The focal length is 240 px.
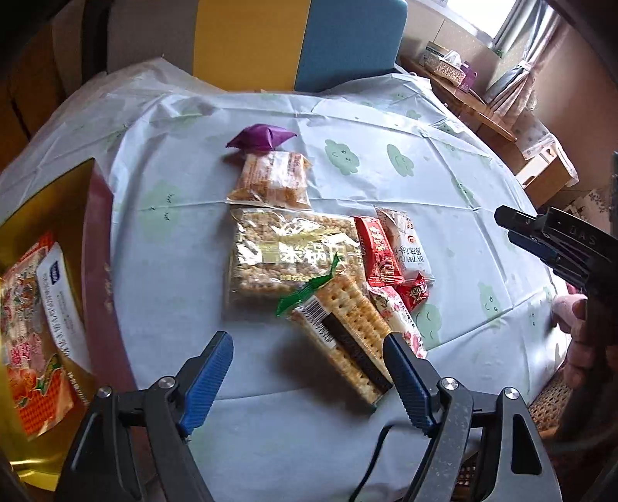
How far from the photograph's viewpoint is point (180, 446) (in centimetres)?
4.3

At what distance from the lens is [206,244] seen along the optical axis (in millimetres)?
187

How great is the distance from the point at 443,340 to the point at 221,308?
20.4cm

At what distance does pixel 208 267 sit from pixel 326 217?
10.8cm

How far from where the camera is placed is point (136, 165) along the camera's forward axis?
0.21m

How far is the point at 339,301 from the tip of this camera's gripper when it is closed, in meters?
0.04

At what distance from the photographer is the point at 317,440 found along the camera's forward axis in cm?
14.1

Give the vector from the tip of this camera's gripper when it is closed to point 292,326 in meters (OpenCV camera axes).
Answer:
(-0.010, 0.008, 0.044)

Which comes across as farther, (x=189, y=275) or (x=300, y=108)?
(x=300, y=108)

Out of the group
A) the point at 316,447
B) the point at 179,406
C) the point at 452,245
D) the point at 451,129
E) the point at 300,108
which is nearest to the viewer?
the point at 179,406

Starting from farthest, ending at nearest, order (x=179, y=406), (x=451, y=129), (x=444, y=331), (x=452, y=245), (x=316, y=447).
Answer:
(x=451, y=129), (x=452, y=245), (x=444, y=331), (x=316, y=447), (x=179, y=406)

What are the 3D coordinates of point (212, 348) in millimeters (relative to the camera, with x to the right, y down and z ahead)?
(-40, 34, 92)

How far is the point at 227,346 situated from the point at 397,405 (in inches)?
5.81

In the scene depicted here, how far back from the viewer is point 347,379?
0.15 m

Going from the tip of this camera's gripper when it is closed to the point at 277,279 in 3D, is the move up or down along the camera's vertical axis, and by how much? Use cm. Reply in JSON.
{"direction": "up", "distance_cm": 2.8}

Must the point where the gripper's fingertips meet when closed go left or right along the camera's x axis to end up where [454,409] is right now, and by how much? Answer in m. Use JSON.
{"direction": "right", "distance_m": 0.047}

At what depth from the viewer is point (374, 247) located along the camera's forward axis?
0.20m

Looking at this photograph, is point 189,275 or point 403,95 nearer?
point 189,275

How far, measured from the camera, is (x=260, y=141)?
218mm

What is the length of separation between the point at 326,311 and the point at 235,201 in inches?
4.66

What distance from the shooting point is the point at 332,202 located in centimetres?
23.7

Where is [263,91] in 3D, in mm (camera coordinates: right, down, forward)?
(-152, -619, 646)

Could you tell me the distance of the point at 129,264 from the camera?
16.2 cm

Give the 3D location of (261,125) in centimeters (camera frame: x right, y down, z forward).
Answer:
(-5.0, -15.9, 22.3)

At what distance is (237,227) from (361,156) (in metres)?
0.20

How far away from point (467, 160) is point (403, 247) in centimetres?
36.0

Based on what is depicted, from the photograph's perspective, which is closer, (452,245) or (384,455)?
(384,455)
